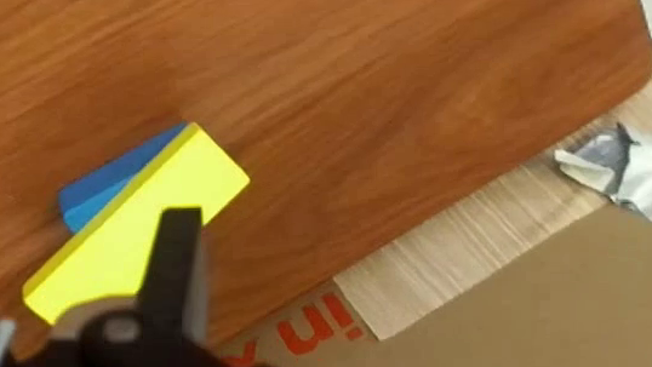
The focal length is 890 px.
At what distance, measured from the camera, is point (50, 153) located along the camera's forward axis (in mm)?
346

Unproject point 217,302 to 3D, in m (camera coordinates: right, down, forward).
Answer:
(-0.048, 0.052, 0.394)

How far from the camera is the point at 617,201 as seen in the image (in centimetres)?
40.0

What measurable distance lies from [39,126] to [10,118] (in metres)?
0.011

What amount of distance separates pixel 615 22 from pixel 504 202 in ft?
0.319

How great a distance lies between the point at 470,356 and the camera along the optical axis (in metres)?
0.368

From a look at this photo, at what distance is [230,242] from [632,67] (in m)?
0.205

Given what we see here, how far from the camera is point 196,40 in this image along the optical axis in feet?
1.150

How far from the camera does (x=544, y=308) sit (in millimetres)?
374

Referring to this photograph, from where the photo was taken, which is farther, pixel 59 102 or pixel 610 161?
pixel 610 161

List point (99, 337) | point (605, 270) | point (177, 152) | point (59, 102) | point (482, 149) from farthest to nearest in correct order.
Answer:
point (482, 149) → point (605, 270) → point (59, 102) → point (177, 152) → point (99, 337)

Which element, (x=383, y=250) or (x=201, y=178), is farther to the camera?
(x=383, y=250)

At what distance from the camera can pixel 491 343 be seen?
1.214 ft

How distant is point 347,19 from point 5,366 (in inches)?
11.03

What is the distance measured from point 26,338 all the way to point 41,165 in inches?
3.01

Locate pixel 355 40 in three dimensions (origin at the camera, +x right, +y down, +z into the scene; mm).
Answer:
(12, -61, 373)

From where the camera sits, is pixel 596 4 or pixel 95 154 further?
pixel 596 4

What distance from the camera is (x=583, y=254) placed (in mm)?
391

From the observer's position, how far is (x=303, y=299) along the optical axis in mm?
422

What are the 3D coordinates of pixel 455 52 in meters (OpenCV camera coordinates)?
(0.056, -0.058, 0.389)

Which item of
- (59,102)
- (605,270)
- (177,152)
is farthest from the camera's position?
(605,270)

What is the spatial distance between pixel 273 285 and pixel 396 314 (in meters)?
0.057

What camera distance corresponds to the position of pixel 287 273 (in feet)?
1.318
